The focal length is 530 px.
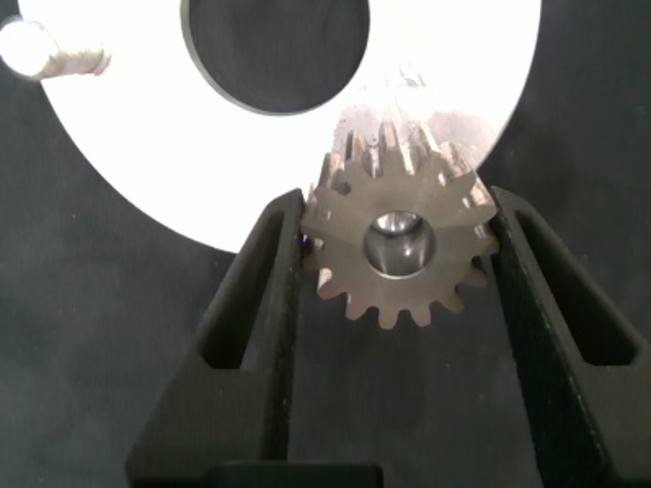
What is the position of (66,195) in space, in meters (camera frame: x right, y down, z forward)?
(-0.082, -0.016, 0.171)

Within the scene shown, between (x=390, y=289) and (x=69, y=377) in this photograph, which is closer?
(x=390, y=289)

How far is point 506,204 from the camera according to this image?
106mm

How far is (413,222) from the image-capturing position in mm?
120

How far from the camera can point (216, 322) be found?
8.5 cm

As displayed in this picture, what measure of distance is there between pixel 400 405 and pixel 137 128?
0.423ft

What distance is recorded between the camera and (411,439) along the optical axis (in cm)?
19.8

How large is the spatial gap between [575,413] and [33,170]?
0.165 m

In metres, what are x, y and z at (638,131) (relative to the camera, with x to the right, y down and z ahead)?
(0.090, -0.032, 0.147)

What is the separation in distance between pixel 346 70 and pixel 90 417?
0.524ft

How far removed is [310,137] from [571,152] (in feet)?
0.250

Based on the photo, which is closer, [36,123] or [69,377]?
[36,123]

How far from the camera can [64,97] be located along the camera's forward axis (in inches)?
6.05

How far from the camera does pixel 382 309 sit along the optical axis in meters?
0.117

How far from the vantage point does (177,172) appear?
6.29 inches

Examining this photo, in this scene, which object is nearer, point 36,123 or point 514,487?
point 36,123

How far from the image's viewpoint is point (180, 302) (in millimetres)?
183

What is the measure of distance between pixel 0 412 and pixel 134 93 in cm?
14.0

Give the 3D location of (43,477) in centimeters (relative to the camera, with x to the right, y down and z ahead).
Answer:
(-11.4, 9.4, 22.0)

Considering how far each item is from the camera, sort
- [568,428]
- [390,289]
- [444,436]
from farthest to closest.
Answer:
[444,436]
[390,289]
[568,428]

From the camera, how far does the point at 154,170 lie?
0.160m

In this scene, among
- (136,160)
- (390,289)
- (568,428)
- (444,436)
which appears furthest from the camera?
(444,436)
